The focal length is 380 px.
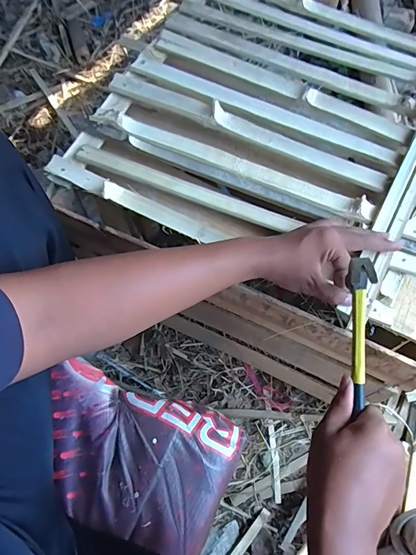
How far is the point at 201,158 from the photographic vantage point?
54.7 cm

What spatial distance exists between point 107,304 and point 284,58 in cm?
49.2

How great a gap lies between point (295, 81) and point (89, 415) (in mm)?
574

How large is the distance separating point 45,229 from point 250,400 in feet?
1.669

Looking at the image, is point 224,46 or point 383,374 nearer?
point 383,374

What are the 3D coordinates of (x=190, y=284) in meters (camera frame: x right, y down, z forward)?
(-0.016, 0.010, 0.409)

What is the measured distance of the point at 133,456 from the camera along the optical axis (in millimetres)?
504

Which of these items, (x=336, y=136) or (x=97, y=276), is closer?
(x=97, y=276)

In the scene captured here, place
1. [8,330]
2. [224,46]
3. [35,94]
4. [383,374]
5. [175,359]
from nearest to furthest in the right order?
[8,330] → [383,374] → [224,46] → [175,359] → [35,94]

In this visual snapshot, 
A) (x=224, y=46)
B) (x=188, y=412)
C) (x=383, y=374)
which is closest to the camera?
(x=383, y=374)

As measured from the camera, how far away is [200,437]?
0.536 m

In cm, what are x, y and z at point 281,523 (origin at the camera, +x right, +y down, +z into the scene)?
(14.4, 48.3, 68.7)

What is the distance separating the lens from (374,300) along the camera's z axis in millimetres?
450

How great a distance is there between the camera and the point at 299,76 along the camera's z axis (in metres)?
0.607

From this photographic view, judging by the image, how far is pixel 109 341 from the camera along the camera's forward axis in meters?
0.379

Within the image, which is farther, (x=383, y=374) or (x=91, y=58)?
(x=91, y=58)

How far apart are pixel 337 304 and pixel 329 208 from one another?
137 millimetres

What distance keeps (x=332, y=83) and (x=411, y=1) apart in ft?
2.597

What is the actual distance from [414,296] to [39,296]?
1.430 ft

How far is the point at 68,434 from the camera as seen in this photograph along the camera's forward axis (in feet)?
1.682

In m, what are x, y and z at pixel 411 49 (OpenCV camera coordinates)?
(0.323, -0.354, 0.612)

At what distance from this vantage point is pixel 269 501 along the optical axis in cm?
70.2

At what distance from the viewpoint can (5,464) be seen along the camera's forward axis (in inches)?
15.12
